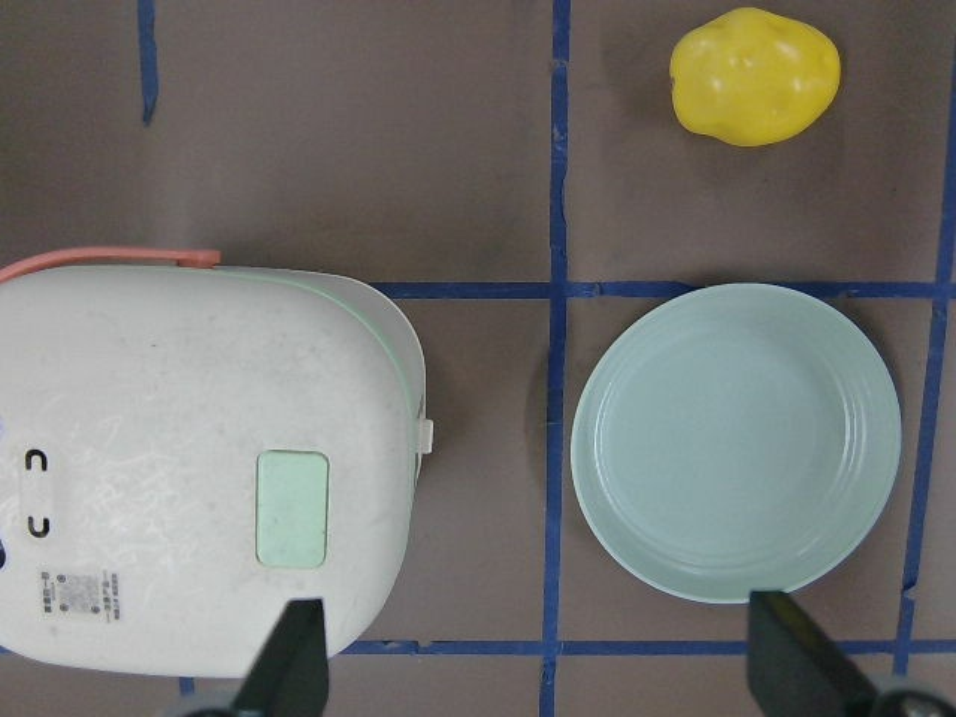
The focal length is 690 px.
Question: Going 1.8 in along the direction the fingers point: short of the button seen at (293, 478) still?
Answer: Yes

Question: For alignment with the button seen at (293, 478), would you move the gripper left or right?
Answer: Left

